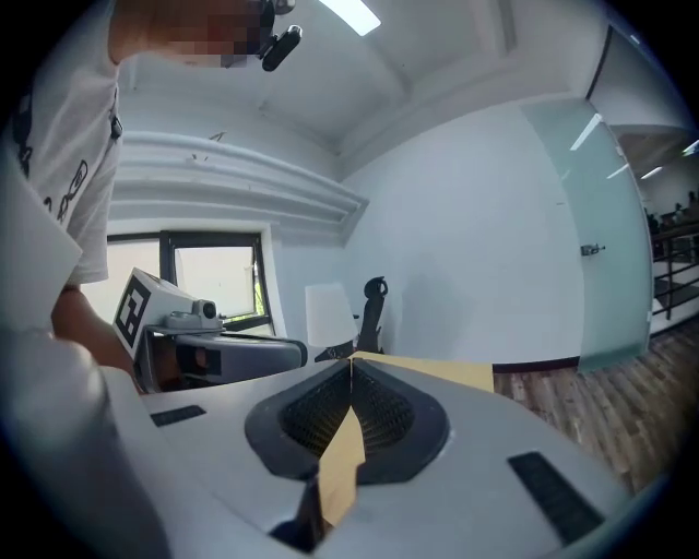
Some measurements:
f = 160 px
How much distance separates the camera from point (441, 322)?
A. 9.5 feet
B. 4.7 feet
-> B
How much distance separates the camera from point (209, 195)?
A. 3.4 feet
B. 5.8 feet
-> A
How much distance separates the camera from point (213, 217)?
A. 3.5 feet
B. 6.8 feet
-> A
How much distance separates the camera from point (448, 288)?
A. 2.1 feet
B. 4.6 feet
-> B
How much distance separates the camera from point (418, 237)?
A. 0.9 feet
B. 1.6 feet
C. 5.0 feet
D. 2.8 feet
-> C
